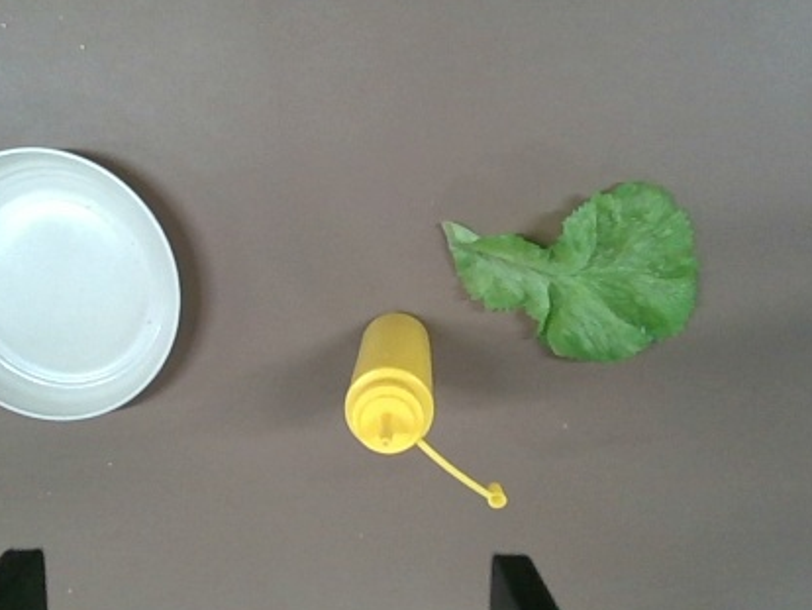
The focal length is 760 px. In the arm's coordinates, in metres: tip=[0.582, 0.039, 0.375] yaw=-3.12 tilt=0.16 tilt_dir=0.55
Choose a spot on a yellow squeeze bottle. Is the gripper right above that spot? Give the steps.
Yellow squeeze bottle: pixel (391, 381)
Spot straight below the gripper: (376, 276)
Gap right in the picture ≈ 0.016 m
Gap up in the picture ≈ -0.032 m
Picture right, in the arm's axes = (cos(yaw), sin(yaw)) = (cos(-3.12), sin(-3.12)) = (-1.000, -0.022)
Picture up, in the arm's axes = (-sin(yaw), cos(yaw)) = (0.022, -1.000)
Move = gap right × picture right + gap up × picture up = 0.016 × (-1.000, -0.022) + (-0.032) × (0.022, -1.000) = (-0.017, 0.032) m
Goal = tip + move = (0.582, 0.039) + (-0.017, 0.032) = (0.565, 0.071) m
Distance to move = √((-0.017)² + 0.032²) = 0.036 m
Lined up (within 0.02 m)? 0.036 ≥ 0.02, so no
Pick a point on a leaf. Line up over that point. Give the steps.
Leaf: pixel (609, 291)
Spot straight below the gripper: (376, 276)
Gap right in the picture ≈ 0.155 m
Gap up in the picture ≈ -0.007 m
Picture right, in the arm's axes = (cos(yaw), sin(yaw)) = (cos(-3.12), sin(-3.12)) = (-1.000, -0.022)
Picture up, in the arm's axes = (-sin(yaw), cos(yaw)) = (0.022, -1.000)
Move = gap right × picture right + gap up × picture up = 0.155 × (-1.000, -0.022) + (-0.007) × (0.022, -1.000) = (-0.155, 0.004) m
Goal = tip + move = (0.582, 0.039) + (-0.155, 0.004) = (0.427, 0.043) m
Distance to move = √((-0.155)² + 0.004²) = 0.155 m
Lined up to begin with (within 0.02 m)? 0.155 ≥ 0.02, so no
